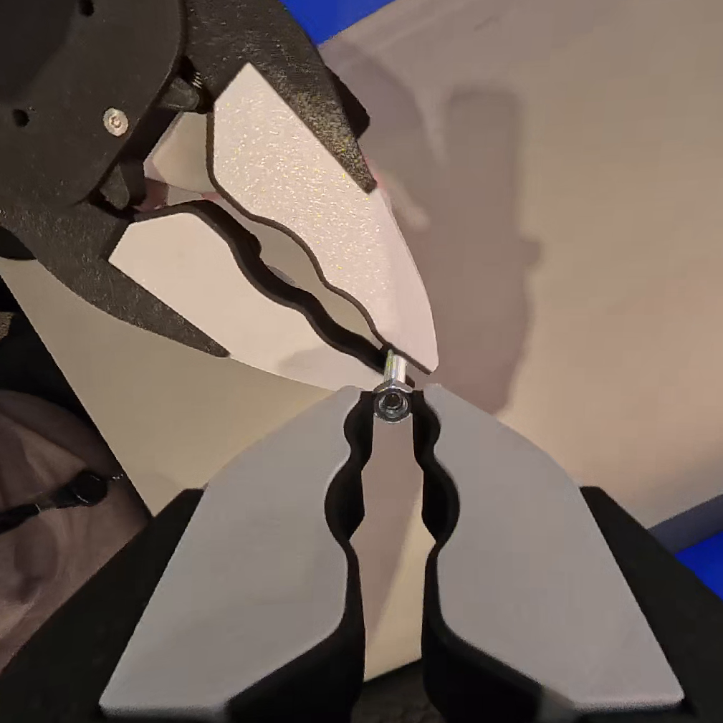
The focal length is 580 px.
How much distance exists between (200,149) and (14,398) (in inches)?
19.15

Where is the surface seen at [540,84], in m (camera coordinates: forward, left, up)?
(0.399, -0.121, 0.180)

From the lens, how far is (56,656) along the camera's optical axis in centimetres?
6.8

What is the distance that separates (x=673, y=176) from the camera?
0.389 meters

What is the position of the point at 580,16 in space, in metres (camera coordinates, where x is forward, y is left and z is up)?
(0.393, -0.144, 0.219)

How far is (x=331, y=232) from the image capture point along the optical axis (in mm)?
158

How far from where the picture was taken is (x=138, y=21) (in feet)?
0.468

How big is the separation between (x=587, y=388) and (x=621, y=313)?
5.7 centimetres

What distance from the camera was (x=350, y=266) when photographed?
160 mm

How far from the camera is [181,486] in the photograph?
46.1 centimetres

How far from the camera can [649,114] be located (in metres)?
0.389

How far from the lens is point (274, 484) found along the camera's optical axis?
0.315 feet

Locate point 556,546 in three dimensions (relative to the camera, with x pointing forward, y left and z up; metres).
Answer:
(0.080, -0.029, -0.027)

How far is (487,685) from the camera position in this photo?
2.48 inches
